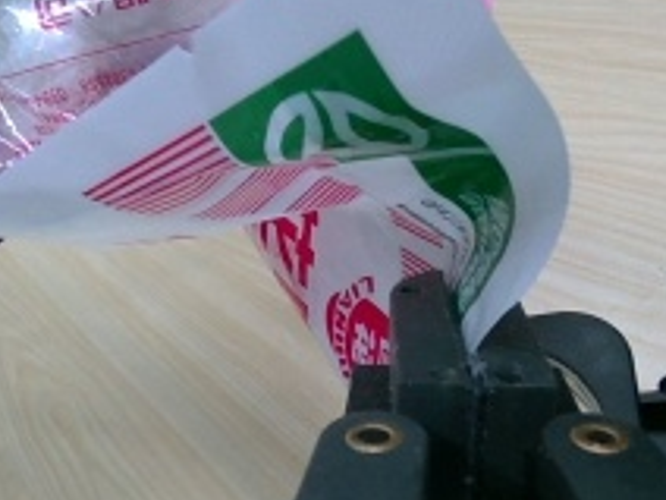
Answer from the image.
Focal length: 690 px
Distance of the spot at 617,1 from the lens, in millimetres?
Looks like 431 mm.
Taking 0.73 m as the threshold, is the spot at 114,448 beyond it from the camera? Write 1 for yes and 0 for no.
0
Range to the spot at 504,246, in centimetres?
9.5 cm or so.
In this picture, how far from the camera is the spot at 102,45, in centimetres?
Its depth is about 15.8 cm.
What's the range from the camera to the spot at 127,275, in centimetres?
42.4 cm or so.
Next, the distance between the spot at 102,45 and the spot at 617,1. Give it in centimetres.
They're about 37.7 cm apart.
